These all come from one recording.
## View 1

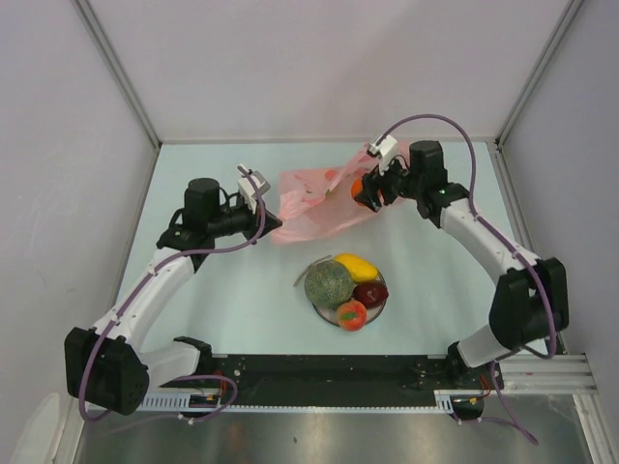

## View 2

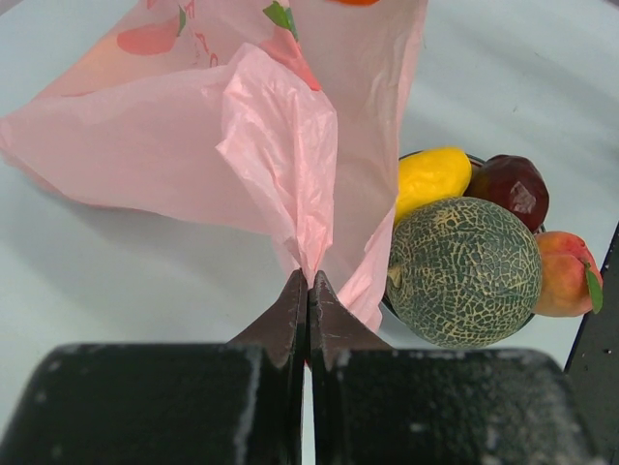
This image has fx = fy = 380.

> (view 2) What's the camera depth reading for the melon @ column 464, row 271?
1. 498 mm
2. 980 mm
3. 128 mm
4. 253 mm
4.
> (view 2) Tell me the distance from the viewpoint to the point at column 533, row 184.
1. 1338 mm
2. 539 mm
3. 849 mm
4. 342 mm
4.
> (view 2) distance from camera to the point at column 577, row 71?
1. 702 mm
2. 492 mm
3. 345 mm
2.
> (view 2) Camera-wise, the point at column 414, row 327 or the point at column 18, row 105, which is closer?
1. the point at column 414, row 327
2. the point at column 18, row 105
1.
